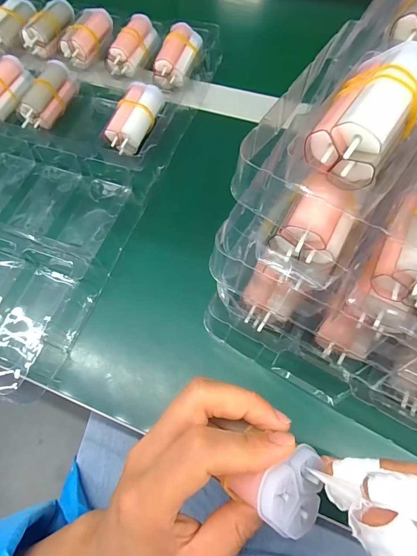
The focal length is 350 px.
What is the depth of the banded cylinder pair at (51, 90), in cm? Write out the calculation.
Endpoints: (66, 66), (23, 127)
Real size ≈ 7.4 cm
Size in pixels = sqrt((66 - 23)^2 + (127 - 66)^2) = 75 px
Distance from the camera = focal length * real size / size in pixels = 350 * 7.4 / 75 = 34.5 cm
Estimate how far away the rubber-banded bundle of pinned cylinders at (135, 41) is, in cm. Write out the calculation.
Endpoints: (147, 16), (111, 74)
Real size ≈ 7.2 cm
Size in pixels = sqrt((147 - 111)^2 + (74 - 16)^2) = 68 px
Distance from the camera = focal length * real size / size in pixels = 350 * 7.2 / 68 = 37.1 cm
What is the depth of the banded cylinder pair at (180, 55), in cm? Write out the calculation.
Endpoints: (192, 28), (160, 87)
Real size ≈ 6.7 cm
Size in pixels = sqrt((192 - 160)^2 + (87 - 28)^2) = 67 px
Distance from the camera = focal length * real size / size in pixels = 350 * 6.7 / 67 = 35.0 cm
